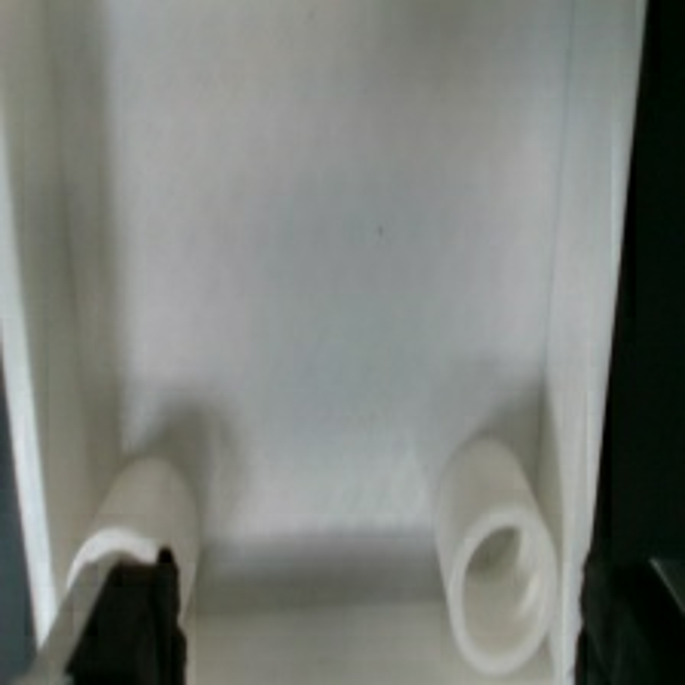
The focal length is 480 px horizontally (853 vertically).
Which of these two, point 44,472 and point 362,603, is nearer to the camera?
point 44,472

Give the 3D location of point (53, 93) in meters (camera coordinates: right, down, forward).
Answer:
(-0.084, -0.039, 0.139)

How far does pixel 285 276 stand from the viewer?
152mm

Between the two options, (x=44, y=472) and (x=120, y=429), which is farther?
(x=120, y=429)

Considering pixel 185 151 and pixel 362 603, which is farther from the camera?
pixel 362 603

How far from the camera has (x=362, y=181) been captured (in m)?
0.15

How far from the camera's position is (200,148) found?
0.474ft

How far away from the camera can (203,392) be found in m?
0.16

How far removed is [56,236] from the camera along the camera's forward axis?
141 millimetres

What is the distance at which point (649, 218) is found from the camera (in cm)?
15.5

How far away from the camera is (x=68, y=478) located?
0.485 feet

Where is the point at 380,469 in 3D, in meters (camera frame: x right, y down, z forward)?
(0.011, 0.025, 0.165)

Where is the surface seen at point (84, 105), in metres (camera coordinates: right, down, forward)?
(-0.076, -0.038, 0.141)

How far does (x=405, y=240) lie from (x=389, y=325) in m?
0.02

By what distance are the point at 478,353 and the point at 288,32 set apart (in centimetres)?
8.2

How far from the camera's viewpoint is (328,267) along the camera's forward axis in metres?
0.15

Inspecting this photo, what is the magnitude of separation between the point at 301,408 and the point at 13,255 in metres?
0.08

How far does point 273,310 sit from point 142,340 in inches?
1.65

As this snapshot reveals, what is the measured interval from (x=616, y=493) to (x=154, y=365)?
0.16m

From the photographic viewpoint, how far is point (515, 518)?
0.474ft

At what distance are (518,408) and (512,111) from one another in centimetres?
5.5
